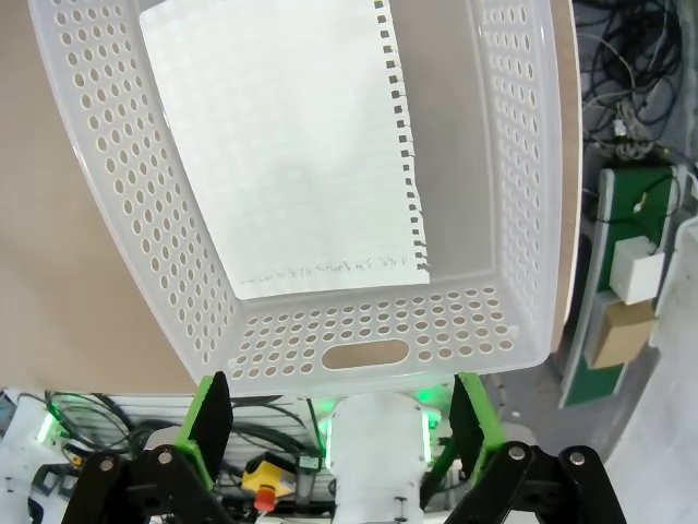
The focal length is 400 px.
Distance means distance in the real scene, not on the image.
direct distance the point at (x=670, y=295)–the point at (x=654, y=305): 8 centimeters.
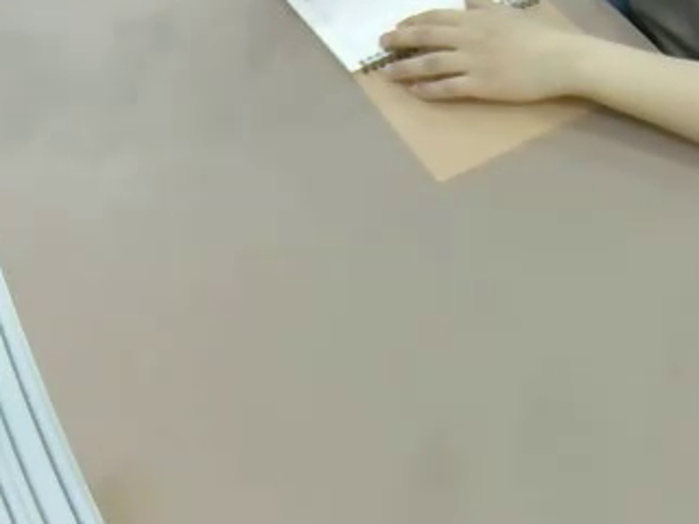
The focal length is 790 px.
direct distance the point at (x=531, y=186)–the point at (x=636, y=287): 12 centimeters.
